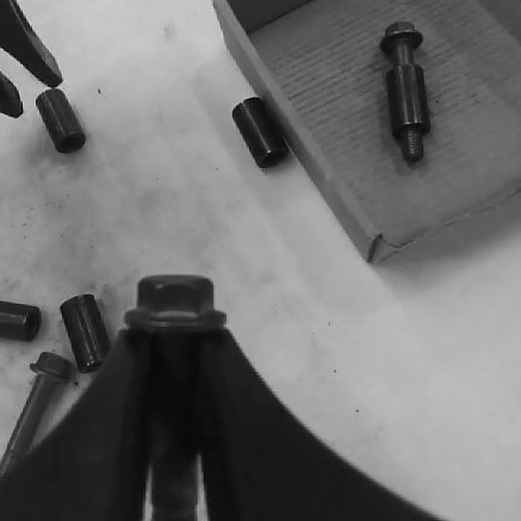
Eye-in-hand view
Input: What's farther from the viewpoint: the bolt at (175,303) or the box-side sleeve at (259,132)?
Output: the box-side sleeve
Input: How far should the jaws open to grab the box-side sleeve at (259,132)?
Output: 1.8 cm
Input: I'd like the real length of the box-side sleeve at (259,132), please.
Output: 3.8 cm
